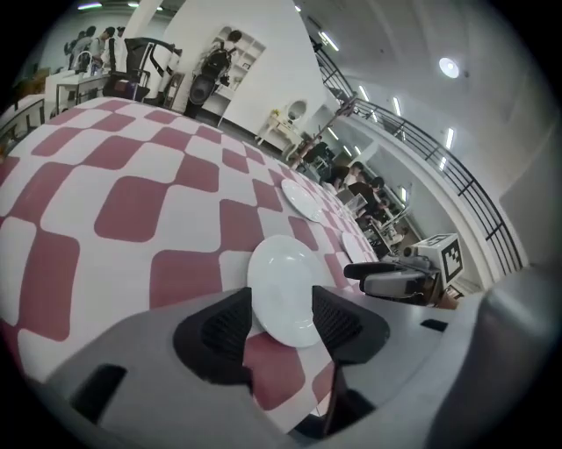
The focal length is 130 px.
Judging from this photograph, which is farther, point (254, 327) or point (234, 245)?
point (234, 245)

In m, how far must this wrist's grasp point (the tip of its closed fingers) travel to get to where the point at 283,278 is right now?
0.062

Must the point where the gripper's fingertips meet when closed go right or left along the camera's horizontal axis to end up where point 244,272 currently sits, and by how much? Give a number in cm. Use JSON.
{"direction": "left", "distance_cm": 4.9}

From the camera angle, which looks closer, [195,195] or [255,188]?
[195,195]

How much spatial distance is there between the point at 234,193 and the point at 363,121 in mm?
5682

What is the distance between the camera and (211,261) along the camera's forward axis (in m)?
0.125

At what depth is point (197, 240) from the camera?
12.7 cm

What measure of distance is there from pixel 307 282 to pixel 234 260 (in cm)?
11.6

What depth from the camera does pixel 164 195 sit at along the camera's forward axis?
12.5cm

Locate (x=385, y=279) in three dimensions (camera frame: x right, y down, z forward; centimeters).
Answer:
(13.5, 7.1, 13.9)

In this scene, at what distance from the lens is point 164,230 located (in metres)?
0.108

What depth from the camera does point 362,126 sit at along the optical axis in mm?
3609

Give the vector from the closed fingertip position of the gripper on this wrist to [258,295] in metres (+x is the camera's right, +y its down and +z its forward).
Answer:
(-0.032, 0.023, 0.020)

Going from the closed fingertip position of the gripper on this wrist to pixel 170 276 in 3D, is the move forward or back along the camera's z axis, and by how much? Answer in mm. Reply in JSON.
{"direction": "back", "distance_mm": 18}

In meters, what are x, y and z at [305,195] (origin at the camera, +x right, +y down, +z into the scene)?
(0.075, -0.088, 0.400)

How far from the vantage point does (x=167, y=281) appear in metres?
0.087

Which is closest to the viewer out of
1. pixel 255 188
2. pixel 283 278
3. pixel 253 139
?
pixel 283 278

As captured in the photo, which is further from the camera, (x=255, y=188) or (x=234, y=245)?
(x=255, y=188)

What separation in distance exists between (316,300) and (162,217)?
16.4cm

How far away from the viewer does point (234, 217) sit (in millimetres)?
180

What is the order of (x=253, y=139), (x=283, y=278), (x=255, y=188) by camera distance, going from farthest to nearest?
(x=253, y=139) → (x=255, y=188) → (x=283, y=278)

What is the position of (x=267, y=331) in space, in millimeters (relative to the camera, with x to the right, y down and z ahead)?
(-13, 105, 110)

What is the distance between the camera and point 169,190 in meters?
0.133

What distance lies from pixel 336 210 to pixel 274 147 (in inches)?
148.06

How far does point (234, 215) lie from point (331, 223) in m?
0.347

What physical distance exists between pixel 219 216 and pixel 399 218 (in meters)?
4.375

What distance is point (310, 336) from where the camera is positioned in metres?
0.134
